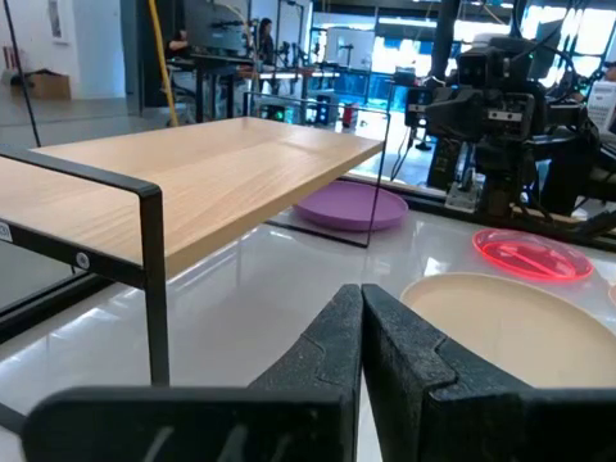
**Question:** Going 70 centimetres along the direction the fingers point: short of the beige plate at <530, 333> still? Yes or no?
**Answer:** no

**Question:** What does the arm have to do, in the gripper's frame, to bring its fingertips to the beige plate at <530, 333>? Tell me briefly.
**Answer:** It's 20.3 centimetres right, 18.4 centimetres down and 26.9 centimetres forward.

